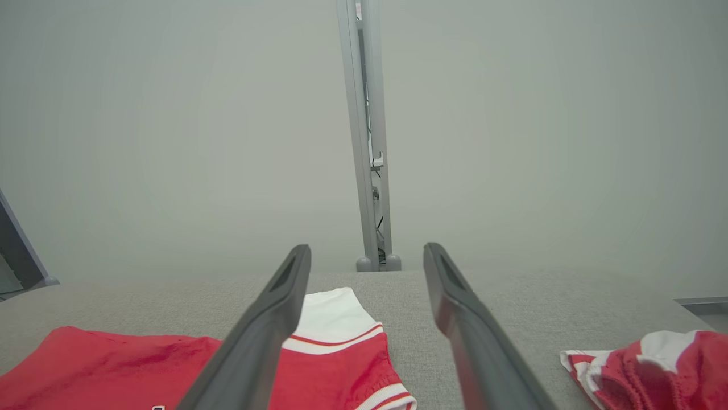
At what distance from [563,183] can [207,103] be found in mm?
810

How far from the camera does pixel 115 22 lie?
22.43 inches

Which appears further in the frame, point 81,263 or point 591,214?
point 81,263

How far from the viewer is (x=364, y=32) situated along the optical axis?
0.561 m

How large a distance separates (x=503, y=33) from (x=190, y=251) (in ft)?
2.912

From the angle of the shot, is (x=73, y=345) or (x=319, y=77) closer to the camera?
(x=73, y=345)

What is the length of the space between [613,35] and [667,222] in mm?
434

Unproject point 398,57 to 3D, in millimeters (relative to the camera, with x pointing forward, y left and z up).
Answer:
(565, -73, 342)

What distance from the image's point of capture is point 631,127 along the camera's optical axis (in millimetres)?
555

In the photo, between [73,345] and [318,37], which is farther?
[318,37]

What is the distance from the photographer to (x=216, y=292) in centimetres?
40.7

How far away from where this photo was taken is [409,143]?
24.54 inches

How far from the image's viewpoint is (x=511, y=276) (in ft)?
1.250

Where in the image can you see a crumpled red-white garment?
(654, 358)

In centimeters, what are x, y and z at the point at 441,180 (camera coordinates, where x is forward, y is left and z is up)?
(64.4, -18.0, 10.6)

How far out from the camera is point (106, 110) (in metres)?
0.641

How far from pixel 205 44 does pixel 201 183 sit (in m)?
0.303

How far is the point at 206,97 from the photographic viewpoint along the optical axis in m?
0.618
